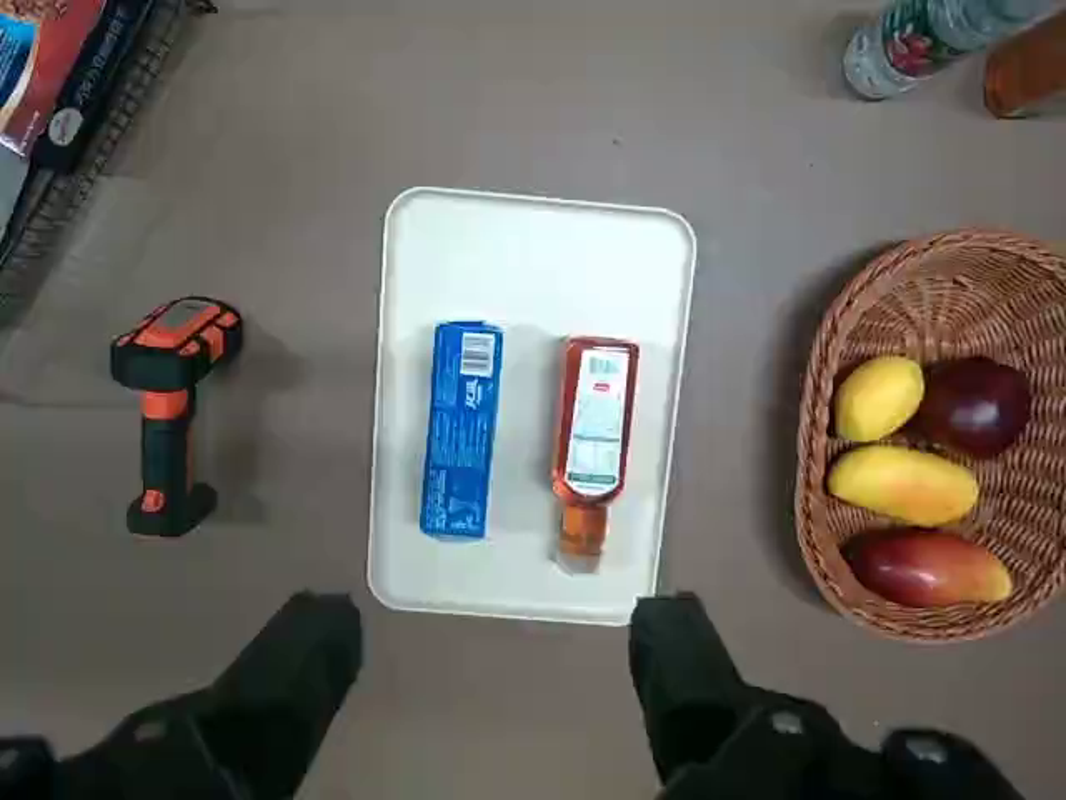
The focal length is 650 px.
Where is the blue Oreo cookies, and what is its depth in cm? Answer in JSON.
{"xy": [458, 432], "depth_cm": 52.1}
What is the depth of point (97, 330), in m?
0.562
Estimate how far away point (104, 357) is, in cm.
56.6
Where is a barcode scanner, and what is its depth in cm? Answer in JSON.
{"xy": [167, 409], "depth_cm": 50.2}
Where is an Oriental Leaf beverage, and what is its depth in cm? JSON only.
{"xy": [590, 439], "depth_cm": 51.9}
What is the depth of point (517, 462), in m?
0.583
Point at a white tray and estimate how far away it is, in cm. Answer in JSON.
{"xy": [533, 249], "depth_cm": 55.4}
